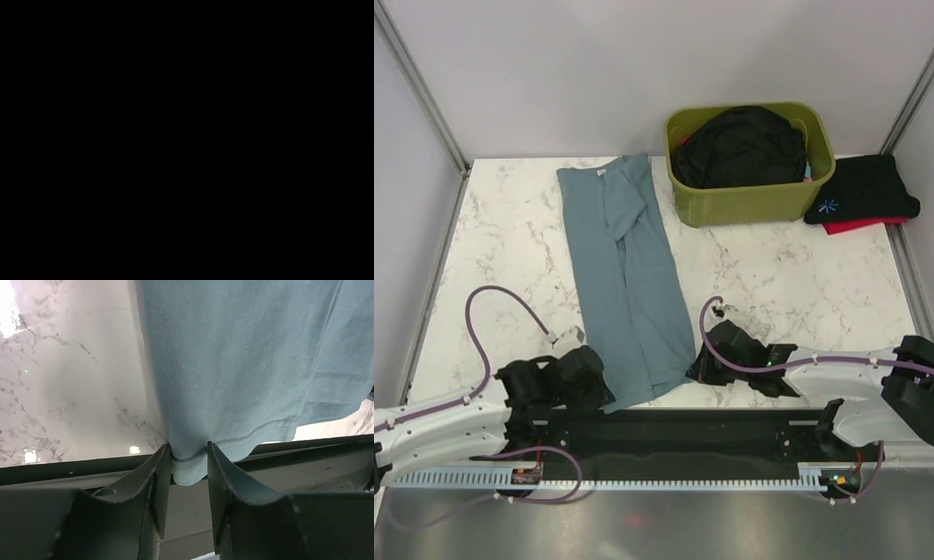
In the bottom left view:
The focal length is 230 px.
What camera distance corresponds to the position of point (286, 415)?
0.181m

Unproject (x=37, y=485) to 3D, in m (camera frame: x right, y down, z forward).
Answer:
(-0.086, 0.037, 0.128)

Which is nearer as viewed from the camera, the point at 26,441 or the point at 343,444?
the point at 26,441

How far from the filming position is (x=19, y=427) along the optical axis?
0.107m

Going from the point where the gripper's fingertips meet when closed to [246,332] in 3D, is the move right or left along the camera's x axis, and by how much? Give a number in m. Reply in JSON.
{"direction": "right", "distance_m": 0.034}

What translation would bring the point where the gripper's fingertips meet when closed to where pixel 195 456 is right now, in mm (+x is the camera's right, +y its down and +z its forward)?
(5, 6, 9)

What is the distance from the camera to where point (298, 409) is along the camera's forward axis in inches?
7.16

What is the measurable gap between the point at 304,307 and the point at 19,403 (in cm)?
16.3

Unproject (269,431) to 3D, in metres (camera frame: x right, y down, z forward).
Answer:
(0.063, 0.008, 0.183)

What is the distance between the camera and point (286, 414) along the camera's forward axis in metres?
0.181

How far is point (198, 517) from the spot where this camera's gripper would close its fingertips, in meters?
0.091

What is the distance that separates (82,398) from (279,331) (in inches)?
4.68

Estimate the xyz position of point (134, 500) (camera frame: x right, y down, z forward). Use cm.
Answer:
(-1.5, 2.1, 6.1)

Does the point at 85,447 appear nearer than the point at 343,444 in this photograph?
Yes

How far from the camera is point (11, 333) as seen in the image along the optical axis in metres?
0.088

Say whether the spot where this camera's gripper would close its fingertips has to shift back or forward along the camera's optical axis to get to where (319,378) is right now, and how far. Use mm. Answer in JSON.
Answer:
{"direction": "forward", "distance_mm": 28}

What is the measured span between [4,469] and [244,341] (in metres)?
0.145

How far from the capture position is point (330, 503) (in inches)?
1.28

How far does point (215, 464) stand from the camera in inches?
4.22

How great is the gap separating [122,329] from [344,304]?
0.143m

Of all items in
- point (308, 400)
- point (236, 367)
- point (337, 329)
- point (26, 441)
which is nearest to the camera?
point (26, 441)

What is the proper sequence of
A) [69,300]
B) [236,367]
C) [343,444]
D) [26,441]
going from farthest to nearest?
[343,444]
[236,367]
[26,441]
[69,300]

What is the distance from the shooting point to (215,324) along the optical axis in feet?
0.388

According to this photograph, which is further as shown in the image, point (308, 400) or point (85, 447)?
point (308, 400)

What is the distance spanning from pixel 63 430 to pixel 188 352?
7.6cm

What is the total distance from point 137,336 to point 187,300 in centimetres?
2.8

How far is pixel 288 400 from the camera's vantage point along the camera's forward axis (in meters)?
0.174
